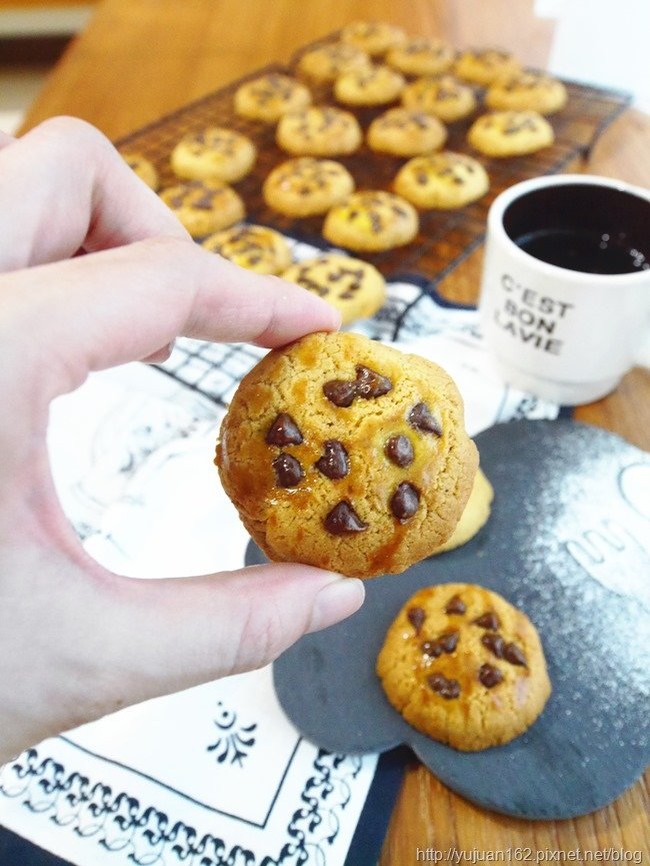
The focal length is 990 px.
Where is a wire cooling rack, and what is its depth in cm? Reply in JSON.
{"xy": [369, 173], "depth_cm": 62.1}
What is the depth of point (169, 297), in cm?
22.5
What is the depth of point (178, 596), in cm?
22.9
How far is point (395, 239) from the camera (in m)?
0.53
